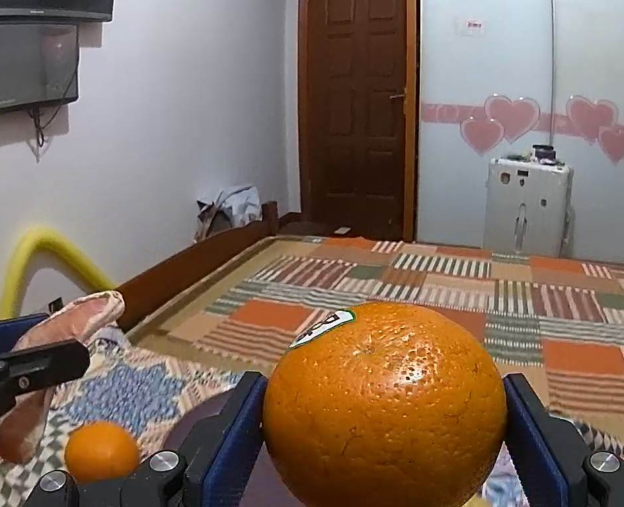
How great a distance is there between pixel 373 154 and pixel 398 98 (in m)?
0.43

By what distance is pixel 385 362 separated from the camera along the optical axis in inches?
3.52

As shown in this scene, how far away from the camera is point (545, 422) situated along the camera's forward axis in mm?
77

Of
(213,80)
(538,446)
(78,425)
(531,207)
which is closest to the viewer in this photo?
(538,446)

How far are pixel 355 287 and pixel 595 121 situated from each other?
5.204 feet

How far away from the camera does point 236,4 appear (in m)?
2.10

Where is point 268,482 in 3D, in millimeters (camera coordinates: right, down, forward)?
(-37, 161, 258)

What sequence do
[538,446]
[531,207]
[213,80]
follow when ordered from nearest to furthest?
[538,446], [531,207], [213,80]

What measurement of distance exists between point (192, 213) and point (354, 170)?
4.137 feet

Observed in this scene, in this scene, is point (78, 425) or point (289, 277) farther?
point (289, 277)

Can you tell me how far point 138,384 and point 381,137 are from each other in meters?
2.54

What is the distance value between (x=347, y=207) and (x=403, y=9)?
146.9cm

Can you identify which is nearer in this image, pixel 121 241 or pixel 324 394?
pixel 324 394

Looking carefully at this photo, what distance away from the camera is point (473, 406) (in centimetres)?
8.3

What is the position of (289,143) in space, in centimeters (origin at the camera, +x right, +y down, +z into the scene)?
(-17.9, -81.4, 296.2)

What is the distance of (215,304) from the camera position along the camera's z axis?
40.04 inches

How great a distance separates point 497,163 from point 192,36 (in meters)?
1.61

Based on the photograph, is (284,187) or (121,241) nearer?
(121,241)

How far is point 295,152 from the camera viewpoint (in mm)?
2973

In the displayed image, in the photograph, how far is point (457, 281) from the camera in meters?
1.05

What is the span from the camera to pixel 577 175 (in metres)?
1.73

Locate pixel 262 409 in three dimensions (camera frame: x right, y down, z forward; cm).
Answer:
(-1.4, 4.1, 10.3)

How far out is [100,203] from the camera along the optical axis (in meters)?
1.47
